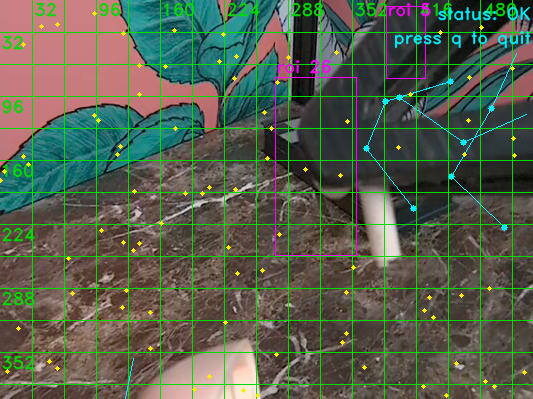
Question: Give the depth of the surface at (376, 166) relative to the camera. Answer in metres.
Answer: 0.101

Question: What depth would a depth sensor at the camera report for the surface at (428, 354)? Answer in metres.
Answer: 0.419

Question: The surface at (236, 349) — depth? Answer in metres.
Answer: 0.090

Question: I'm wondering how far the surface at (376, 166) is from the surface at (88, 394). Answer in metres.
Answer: 0.361

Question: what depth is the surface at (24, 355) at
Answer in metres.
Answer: 0.425

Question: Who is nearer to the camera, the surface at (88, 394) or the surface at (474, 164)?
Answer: surface at (474, 164)

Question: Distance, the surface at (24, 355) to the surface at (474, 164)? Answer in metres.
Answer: 0.423

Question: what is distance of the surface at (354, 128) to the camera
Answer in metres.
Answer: 0.104

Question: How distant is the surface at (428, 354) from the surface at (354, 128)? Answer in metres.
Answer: 0.363

